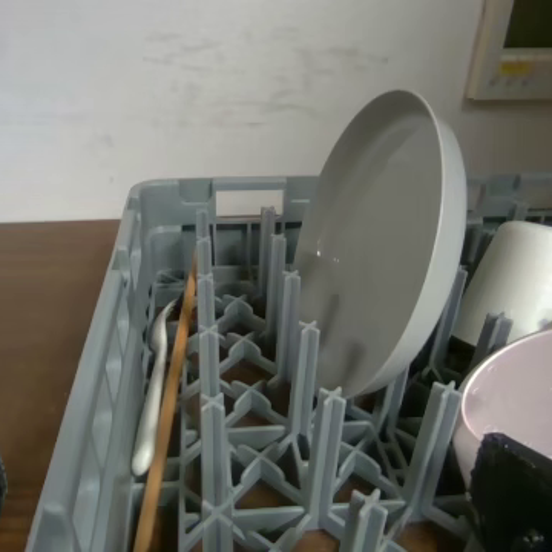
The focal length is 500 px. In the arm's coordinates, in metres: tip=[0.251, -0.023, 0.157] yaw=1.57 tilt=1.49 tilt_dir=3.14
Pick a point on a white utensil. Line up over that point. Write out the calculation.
White utensil: at (152, 400)
Going straight down, the gripper lands: below the picture
Error right in the picture ≈ -0.051 m
Error up in the picture ≈ 0.156 m
Picture right, in the arm's axes = (cos(yaw), sin(yaw)) = (cos(1.57), sin(1.57)) = (0.001, 1.000)
Picture up, in the arm's axes = (-sin(yaw), cos(yaw)) = (-1.000, 0.001)
Move = error right × picture right + error up × picture up = -0.051 × (0.001, 1.000) + 0.156 × (-1.000, 0.001) = (-0.156, -0.051) m
New position = tip + move = (0.251, -0.023) + (-0.156, -0.051) = (0.095, -0.074) m
Distance to move = √((-0.156)² + (-0.051)²) = 0.164 m
Lined up to begin with (within 0.02 m)? 0.164 ≥ 0.02, so no
